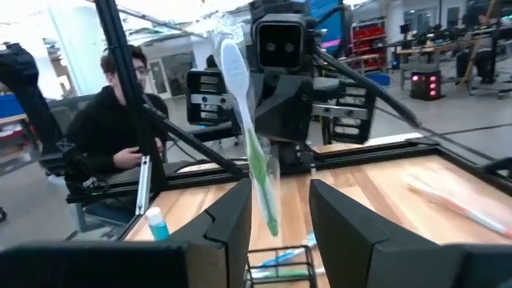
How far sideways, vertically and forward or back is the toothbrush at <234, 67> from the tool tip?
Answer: left: 2.4 cm; up: 4.5 cm; forward: 5.9 cm
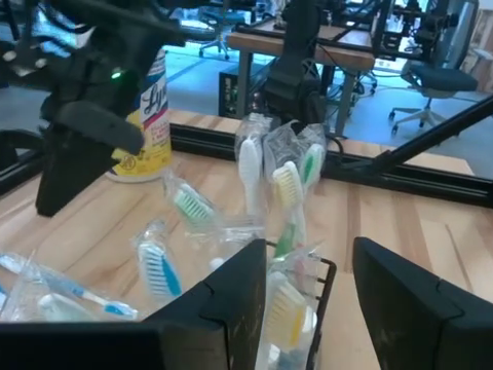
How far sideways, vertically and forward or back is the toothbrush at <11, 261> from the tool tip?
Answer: left: 30.3 cm; down: 14.0 cm; forward: 20.9 cm
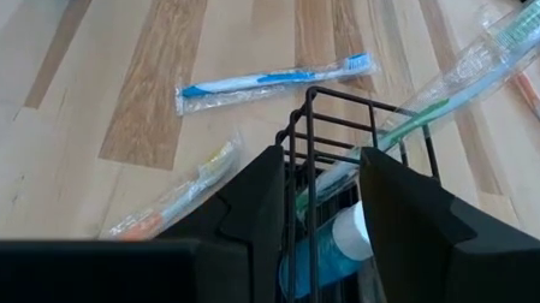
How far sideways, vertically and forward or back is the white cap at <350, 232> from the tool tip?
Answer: right: 1.7 cm; down: 5.9 cm; forward: 4.1 cm
